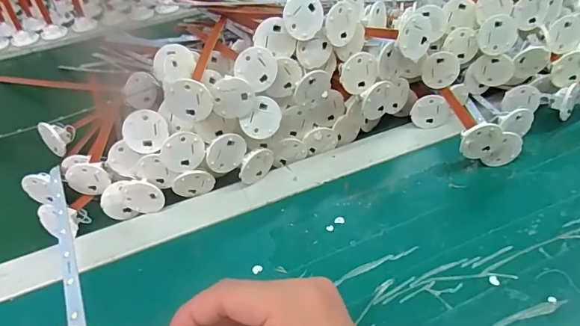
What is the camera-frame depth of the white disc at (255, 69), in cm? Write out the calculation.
Edges: (239, 53), (274, 81)
Physical size across the line of sight ≈ 3.8 cm
Apparent size = sqrt((274 - 239)^2 + (81 - 53)^2) = 45 px
Focal length ≈ 430 px
Depth = focal length * physical size / apparent size = 430 * 3.8 / 45 = 36.3 cm
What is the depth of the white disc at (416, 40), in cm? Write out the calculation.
Edges: (415, 13), (415, 62)
Physical size across the line of sight ≈ 4.4 cm
Apparent size = 62 - 13 = 49 px
Depth = focal length * physical size / apparent size = 430 * 4.4 / 49 = 38.6 cm
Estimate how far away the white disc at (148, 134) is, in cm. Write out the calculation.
Edges: (121, 131), (168, 131)
Physical size across the line of sight ≈ 4.2 cm
Apparent size = 168 - 121 = 47 px
Depth = focal length * physical size / apparent size = 430 * 4.2 / 47 = 38.4 cm
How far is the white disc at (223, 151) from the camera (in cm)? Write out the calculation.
Edges: (206, 152), (245, 152)
Physical size across the line of sight ≈ 3.6 cm
Apparent size = 245 - 206 = 39 px
Depth = focal length * physical size / apparent size = 430 * 3.6 / 39 = 39.7 cm
